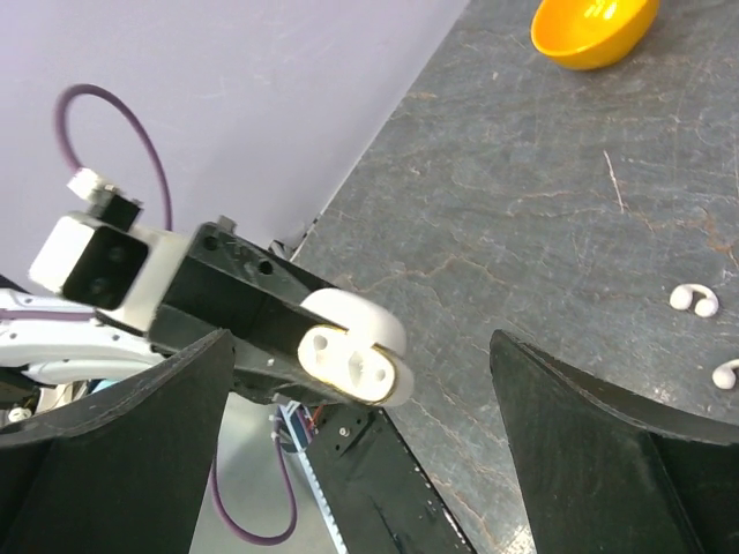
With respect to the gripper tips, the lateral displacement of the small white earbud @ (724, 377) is 23.0 centimeters to the right.
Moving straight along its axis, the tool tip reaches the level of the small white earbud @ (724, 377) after 5.4 centimeters.
